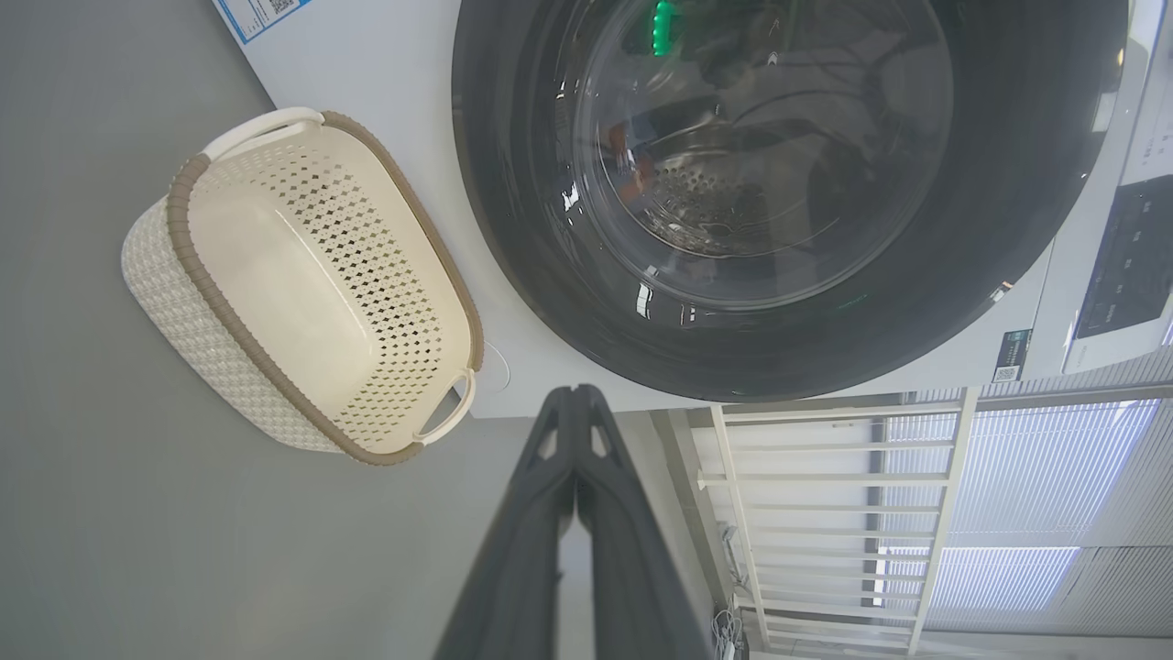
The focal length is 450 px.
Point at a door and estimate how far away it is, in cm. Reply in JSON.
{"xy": [512, 228], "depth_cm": 39.5}
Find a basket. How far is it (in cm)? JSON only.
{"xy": [183, 303], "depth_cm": 27.8}
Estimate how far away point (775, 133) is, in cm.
35.3
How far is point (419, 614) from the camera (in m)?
0.526
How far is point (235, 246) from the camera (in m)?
0.400
